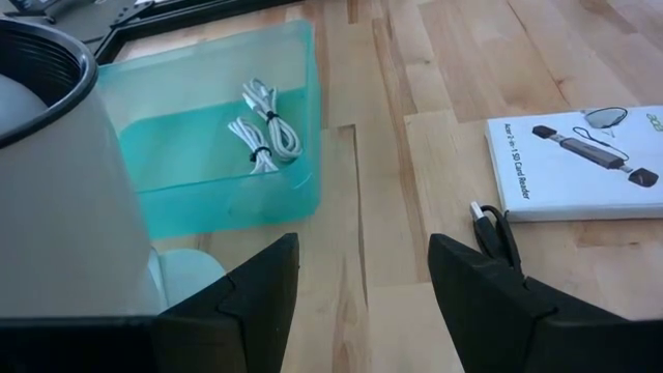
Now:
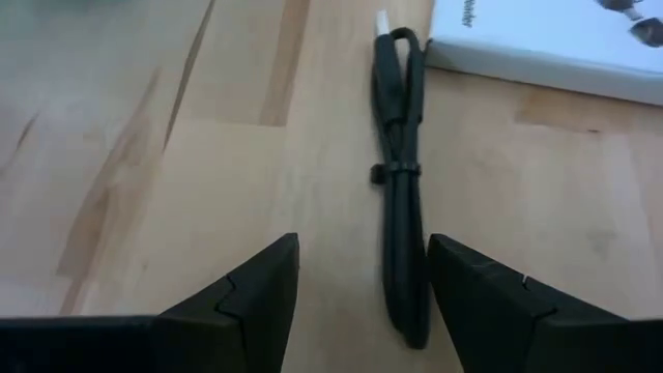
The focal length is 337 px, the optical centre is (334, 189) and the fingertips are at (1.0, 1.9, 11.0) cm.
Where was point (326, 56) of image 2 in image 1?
[443, 230]
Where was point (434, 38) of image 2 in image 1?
[509, 210]
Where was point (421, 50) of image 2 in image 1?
[503, 217]
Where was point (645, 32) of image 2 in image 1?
[638, 178]
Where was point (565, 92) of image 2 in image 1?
[603, 221]
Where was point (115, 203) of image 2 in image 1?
[351, 351]
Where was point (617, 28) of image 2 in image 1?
[619, 179]
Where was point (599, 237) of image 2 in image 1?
out of view
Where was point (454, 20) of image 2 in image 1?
[517, 196]
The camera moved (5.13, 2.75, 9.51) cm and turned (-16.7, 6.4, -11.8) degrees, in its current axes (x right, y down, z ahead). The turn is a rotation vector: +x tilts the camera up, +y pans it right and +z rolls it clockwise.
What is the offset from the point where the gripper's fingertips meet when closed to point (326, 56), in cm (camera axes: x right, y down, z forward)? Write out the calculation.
Match in image 1: (443, 230)
Lens distortion: small
Corrected for the turn = (443, 230) rotated by (16.7, -6.4, 11.8) degrees = (402, 149)
Parallax in y = 149 - 56 = 93 px
Pixels from centre = 149 - 189 = -40 px
Depth = (focal length * move down - pixels from centre * move ahead) / parallax = (337 * 2.75 - (-40) * 9.51) / 93 = (926.75 - (-380.4)) / 93 = 1307.15 / 93 = 14.1 cm
Right of the camera = (x - centre x) * depth / focal length = (326 - 334) * 14.1 / 337 = -0.3 cm
Down from the camera = (y - centre y) * depth / focal length = (56 - 189) * 14.1 / 337 = -5.6 cm
From the fingertips = (right, down, depth) - fingertips = (-0.3, -5.6, 14.1) - (1.0, 1.9, 11.0) = (-1.3, -7.5, 3.1) cm
Between the fingers? no
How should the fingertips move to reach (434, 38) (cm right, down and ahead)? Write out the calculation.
Match in image 1: (509, 210)
Lens distortion: small
Corrected for the turn = (509, 210) rotated by (16.7, -6.4, 11.8) degrees = (467, 143)
Parallax in y = 143 - 38 = 105 px
Pixels from centre = 143 - 189 = -46 px
Depth = (focal length * move down - pixels from centre * move ahead) / parallax = (337 * 2.75 - (-46) * 9.51) / 105 = (926.75 - (-437.46)) / 105 = 1364.21 / 105 = 13.0 cm
Right of the camera = (x - centre x) * depth / focal length = (434 - 334) * 13.0 / 337 = 3.9 cm
Down from the camera = (y - centre y) * depth / focal length = (38 - 189) * 13.0 / 337 = -5.8 cm
From the fingertips = (right, down, depth) - fingertips = (3.9, -5.8, 13.0) - (1.0, 1.9, 11.0) = (2.9, -7.7, 2.0) cm
Between the fingers? no
